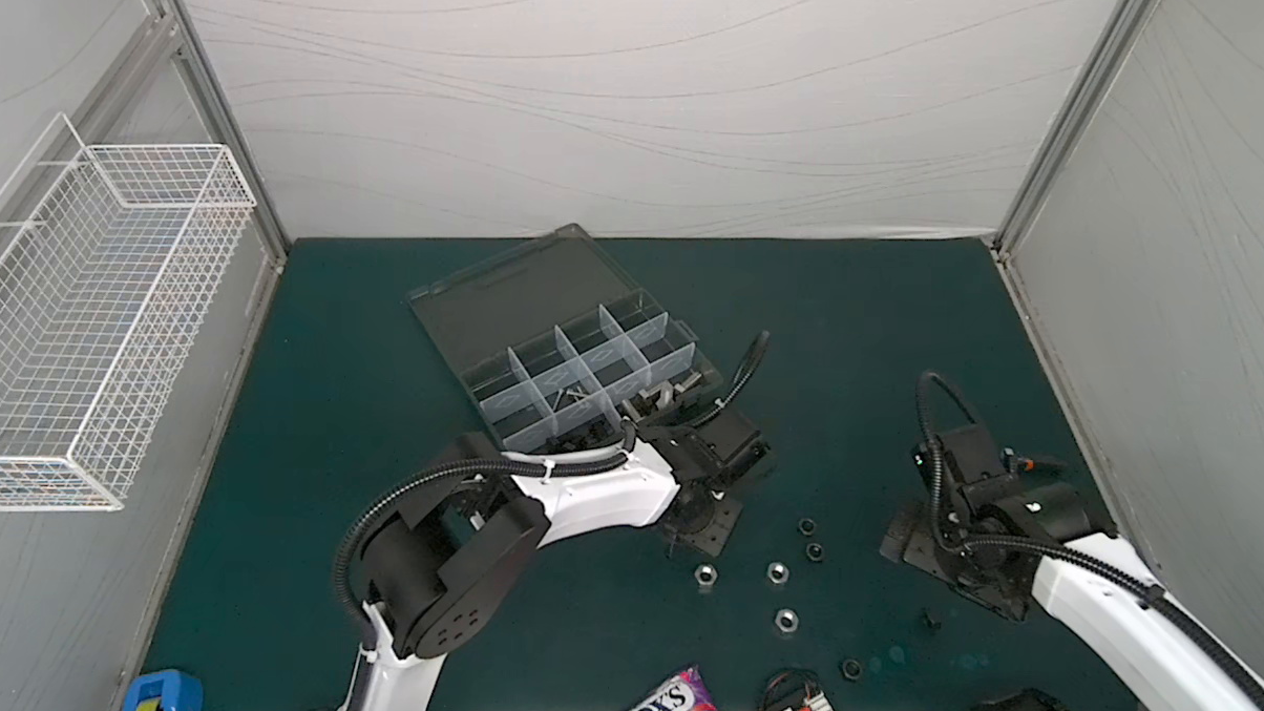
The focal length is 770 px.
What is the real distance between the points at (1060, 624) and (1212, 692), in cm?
10.5
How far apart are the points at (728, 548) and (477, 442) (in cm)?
39.9
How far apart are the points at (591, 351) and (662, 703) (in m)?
0.436
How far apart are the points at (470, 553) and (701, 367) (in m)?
0.602
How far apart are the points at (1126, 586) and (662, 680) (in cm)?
46.3
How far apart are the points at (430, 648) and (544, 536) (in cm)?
10.4
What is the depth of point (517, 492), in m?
0.529
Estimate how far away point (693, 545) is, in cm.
83.2
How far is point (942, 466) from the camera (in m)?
0.666
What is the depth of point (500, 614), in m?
0.536
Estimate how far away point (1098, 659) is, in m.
0.532
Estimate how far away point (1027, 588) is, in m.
0.575
